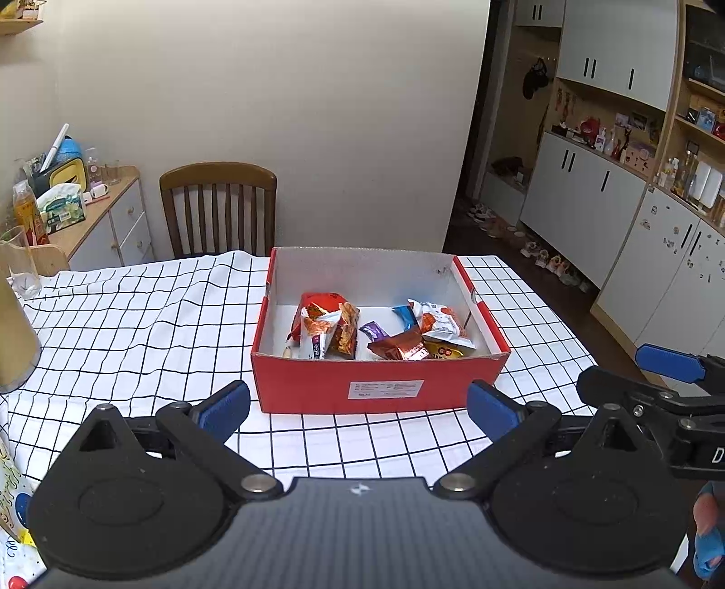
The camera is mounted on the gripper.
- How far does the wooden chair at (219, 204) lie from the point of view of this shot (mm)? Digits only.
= 1142
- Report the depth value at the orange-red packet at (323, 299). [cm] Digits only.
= 48
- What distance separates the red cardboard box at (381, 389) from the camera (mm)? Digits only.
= 359
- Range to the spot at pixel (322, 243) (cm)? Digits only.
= 139
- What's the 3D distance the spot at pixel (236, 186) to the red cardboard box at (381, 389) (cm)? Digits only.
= 102
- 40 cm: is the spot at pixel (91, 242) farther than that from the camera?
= Yes.
